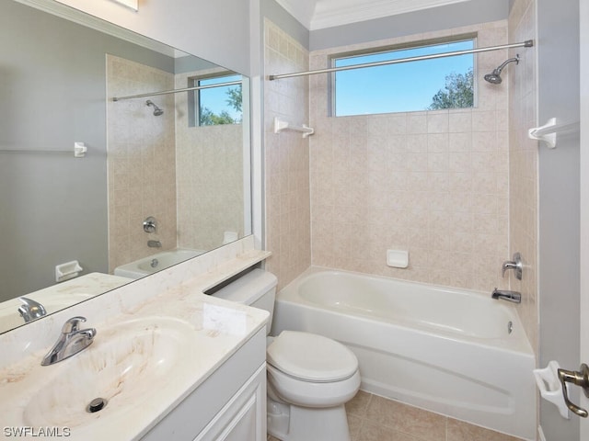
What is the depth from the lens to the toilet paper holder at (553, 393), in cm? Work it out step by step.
Opposite edges: (553, 360), (566, 419)
Real size across the view ≈ 19.4 cm
Size in pixels = sqrt((566 - 553)^2 + (419 - 360)^2) = 60 px
Focal length ≈ 320 px
Depth = focal length * real size / size in pixels = 320 * 19.4 / 60 = 103.5 cm
